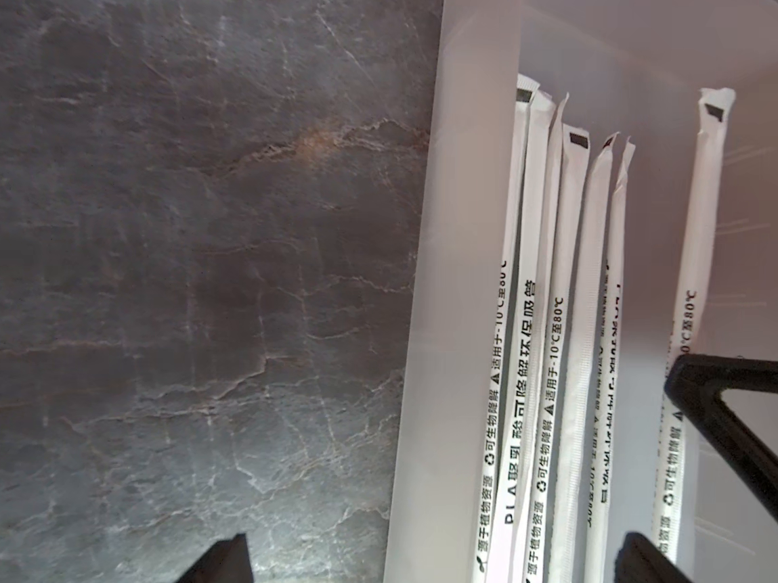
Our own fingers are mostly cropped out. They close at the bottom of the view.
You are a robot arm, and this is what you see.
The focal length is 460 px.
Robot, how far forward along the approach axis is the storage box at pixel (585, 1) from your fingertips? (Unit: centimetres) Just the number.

16.7

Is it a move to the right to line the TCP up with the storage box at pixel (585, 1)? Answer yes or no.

Yes.

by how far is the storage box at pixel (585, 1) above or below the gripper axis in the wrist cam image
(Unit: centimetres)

up: 10.7

